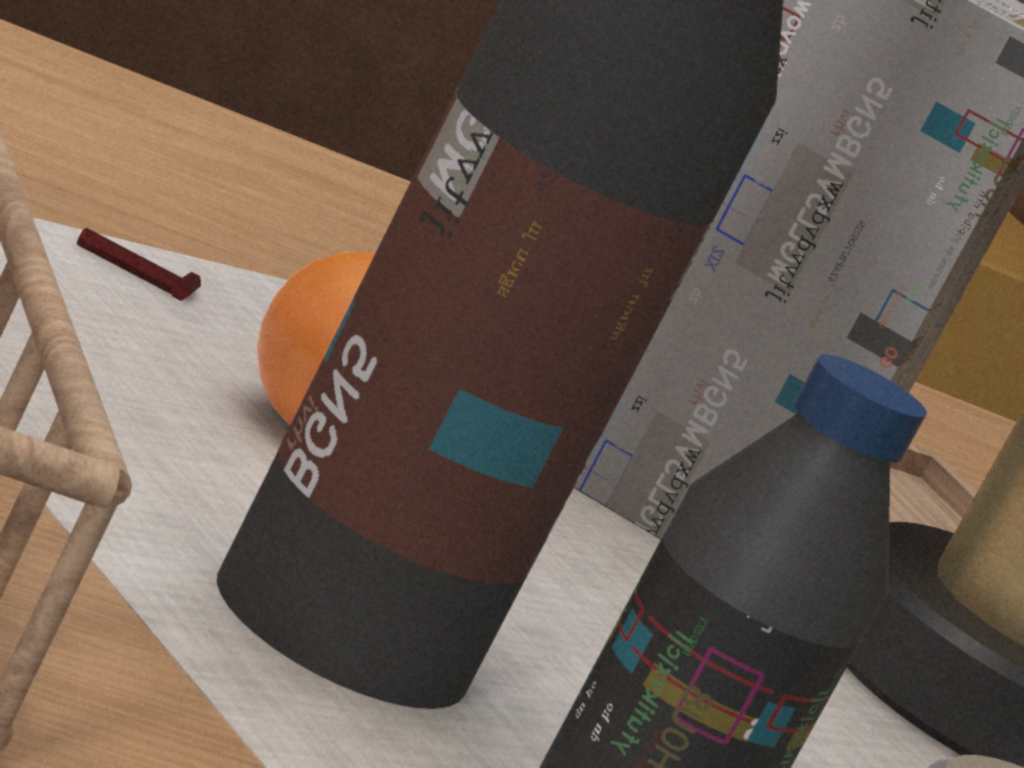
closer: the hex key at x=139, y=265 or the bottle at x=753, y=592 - the bottle
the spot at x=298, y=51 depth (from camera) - 3756 mm
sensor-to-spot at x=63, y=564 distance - 756 mm
